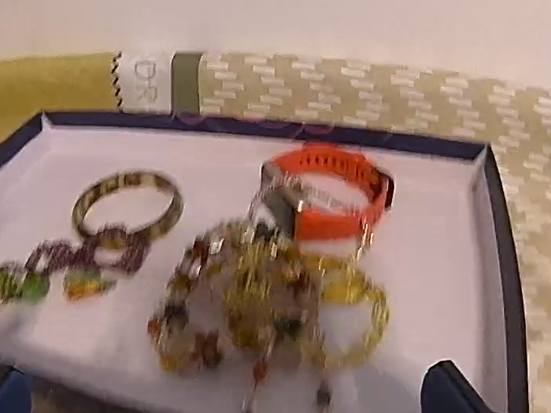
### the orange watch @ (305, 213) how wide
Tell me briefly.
Edge to edge, the orange watch @ (305, 213) spans 0.066 m.

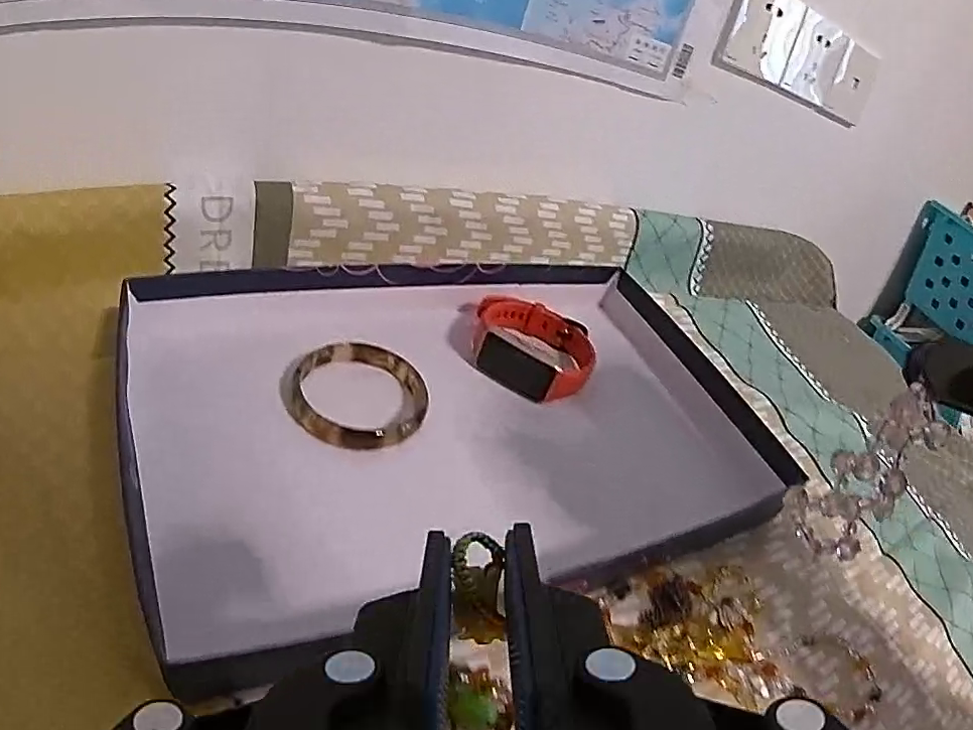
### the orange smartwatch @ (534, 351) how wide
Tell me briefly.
Edge to edge, the orange smartwatch @ (534, 351) spans 0.062 m.

